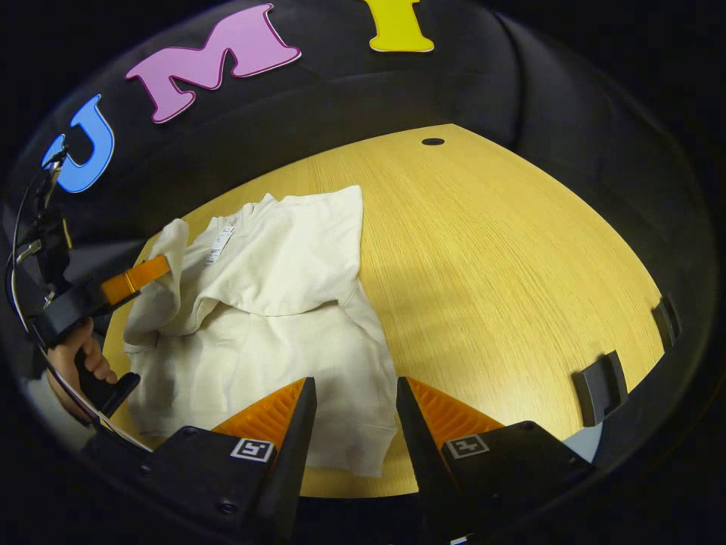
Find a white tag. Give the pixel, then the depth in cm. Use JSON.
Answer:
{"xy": [219, 245], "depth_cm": 42.1}

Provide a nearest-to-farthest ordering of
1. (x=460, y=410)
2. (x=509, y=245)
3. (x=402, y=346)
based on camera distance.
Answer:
1. (x=460, y=410)
2. (x=402, y=346)
3. (x=509, y=245)

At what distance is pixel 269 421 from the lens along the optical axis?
0.089 meters

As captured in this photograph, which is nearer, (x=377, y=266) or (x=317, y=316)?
(x=317, y=316)

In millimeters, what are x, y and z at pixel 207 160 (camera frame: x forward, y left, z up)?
(480, 402, 341)

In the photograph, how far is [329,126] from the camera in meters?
0.523

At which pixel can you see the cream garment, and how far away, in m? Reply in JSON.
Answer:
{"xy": [284, 302], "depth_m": 0.283}

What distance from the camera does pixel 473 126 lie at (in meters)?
0.566

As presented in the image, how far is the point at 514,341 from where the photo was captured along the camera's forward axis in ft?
0.622

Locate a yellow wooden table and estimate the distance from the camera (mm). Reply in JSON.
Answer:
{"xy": [504, 249], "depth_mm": 260}

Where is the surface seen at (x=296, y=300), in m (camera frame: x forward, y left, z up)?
(0.279, 0.079, -0.037)

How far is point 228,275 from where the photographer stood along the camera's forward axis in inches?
10.70

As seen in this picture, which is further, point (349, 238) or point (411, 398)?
point (349, 238)

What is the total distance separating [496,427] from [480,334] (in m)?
0.140

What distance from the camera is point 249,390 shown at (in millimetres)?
208

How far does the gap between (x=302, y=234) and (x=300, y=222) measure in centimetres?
3.3

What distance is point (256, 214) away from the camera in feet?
1.462

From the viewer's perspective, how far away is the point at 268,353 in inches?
9.37

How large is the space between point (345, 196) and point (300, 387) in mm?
345

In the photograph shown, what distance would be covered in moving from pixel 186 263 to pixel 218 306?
21.9cm
